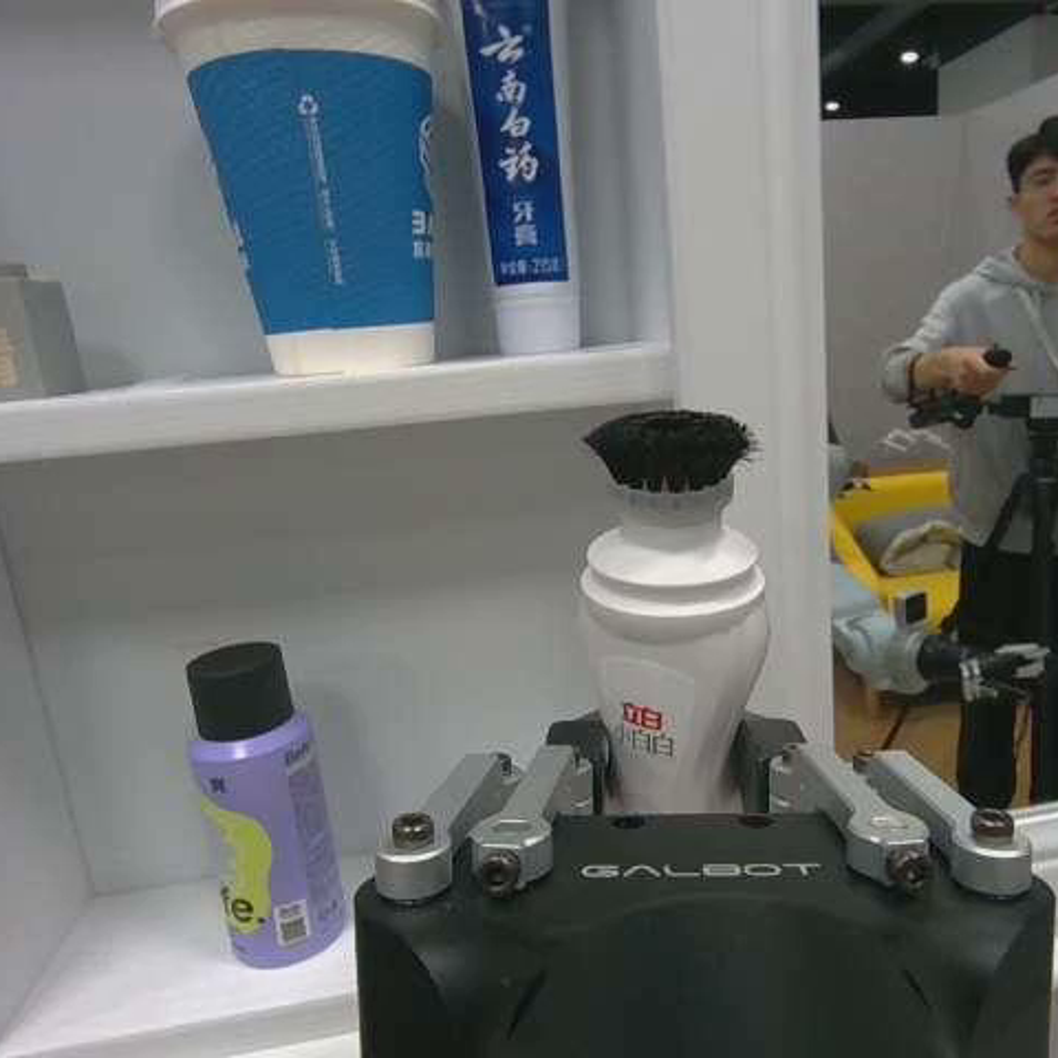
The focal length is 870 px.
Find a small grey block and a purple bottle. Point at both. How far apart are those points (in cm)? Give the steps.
Small grey block: at (1, 331), depth ≈ 28.9 cm
Purple bottle: at (261, 801), depth ≈ 31.3 cm
Gap across the image ≈ 18.2 cm
Depth gap = 31.3 − 28.9 = 2.4 cm
Straight-line distance = √(gap across the image² + depth gap²) = √(18.2² + 2.4²) = 18.4 cm
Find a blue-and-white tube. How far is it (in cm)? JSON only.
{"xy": [519, 166], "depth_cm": 29.3}
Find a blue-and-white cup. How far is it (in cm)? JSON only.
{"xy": [327, 175], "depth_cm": 25.7}
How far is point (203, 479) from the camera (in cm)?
34.4
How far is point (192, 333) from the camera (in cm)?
32.1
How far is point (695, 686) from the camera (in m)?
0.18
